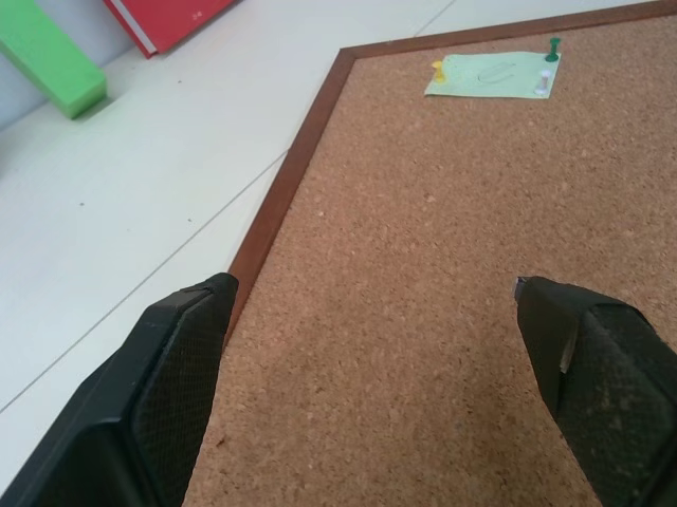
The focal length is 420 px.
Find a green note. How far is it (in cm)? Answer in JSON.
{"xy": [497, 74], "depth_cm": 26.5}
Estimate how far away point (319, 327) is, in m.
0.182
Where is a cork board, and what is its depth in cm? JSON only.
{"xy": [377, 382], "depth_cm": 16.0}
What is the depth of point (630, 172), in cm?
18.8
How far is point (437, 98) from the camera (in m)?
0.267
